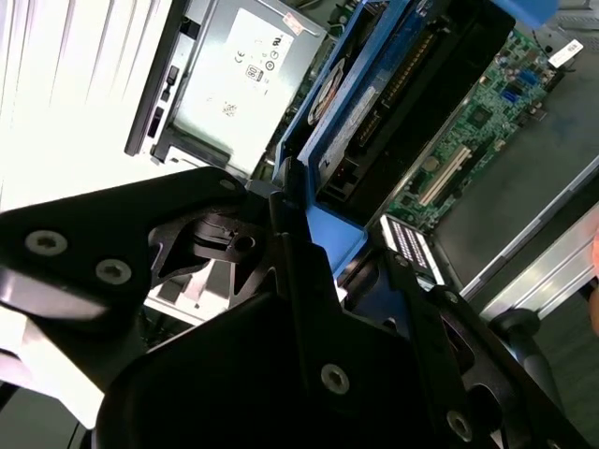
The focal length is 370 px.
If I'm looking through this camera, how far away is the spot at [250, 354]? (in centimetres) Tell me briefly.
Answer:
The z-distance from the camera to the spot at [250, 354] is 7.0 cm.
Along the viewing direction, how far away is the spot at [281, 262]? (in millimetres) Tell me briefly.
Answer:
From the viewpoint of this photo, the spot at [281, 262] is 91 mm away.
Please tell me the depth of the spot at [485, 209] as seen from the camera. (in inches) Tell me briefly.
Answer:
Seen from the camera, the spot at [485, 209] lies at a depth of 16.1 in.
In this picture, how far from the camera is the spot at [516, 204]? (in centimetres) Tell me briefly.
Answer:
The camera sees the spot at [516, 204] at a depth of 36.3 cm.
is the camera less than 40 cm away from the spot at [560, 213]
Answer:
Yep.
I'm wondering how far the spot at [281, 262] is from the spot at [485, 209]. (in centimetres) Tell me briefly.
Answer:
The spot at [485, 209] and the spot at [281, 262] sit about 38.3 cm from each other.
